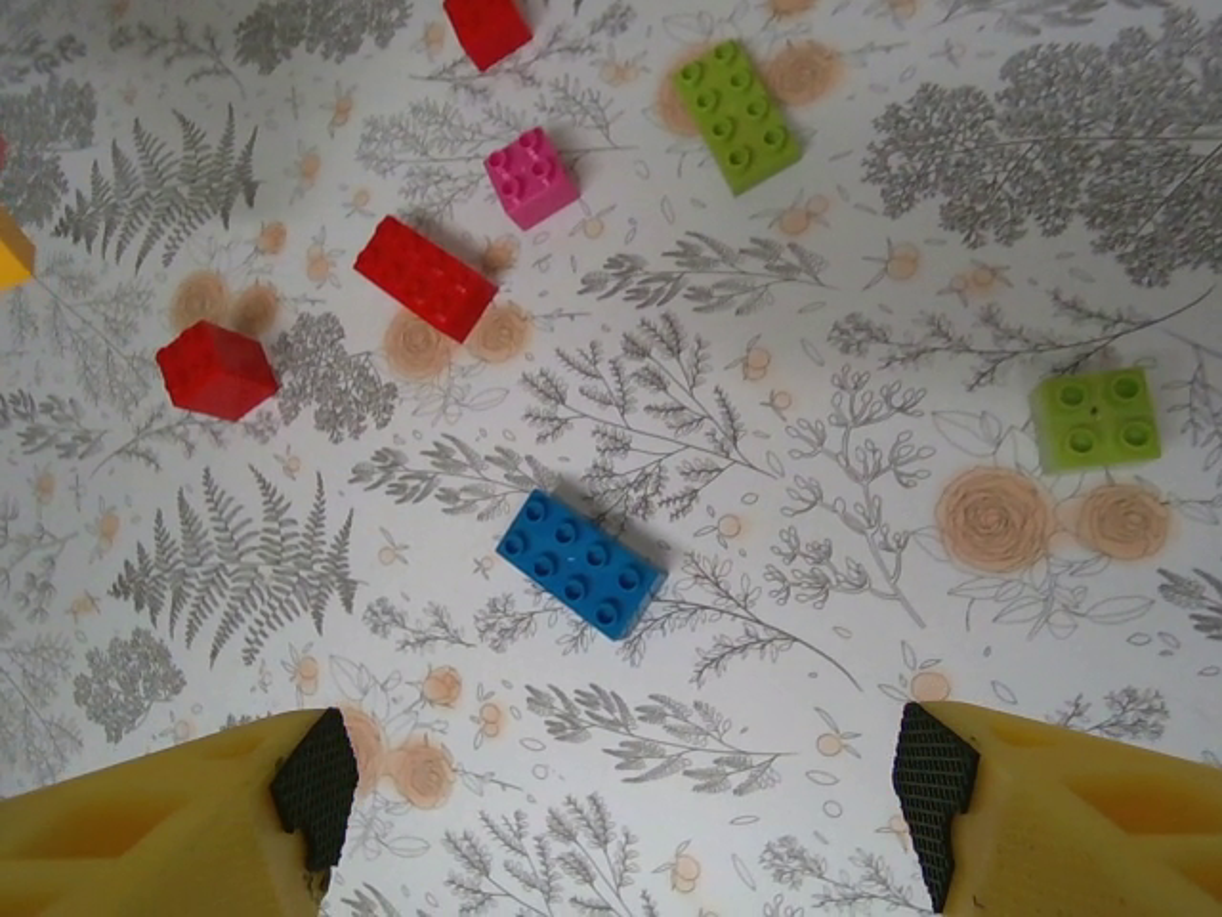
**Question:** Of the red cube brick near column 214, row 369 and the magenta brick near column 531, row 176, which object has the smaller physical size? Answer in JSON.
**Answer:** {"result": "magenta brick"}

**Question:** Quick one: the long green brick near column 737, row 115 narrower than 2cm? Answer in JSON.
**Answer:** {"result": false}

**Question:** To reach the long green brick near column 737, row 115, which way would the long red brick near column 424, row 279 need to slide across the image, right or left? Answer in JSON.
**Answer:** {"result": "right"}

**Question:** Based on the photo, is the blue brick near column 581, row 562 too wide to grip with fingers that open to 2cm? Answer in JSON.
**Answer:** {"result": true}

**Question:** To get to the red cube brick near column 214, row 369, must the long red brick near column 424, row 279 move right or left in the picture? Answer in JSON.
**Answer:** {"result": "left"}

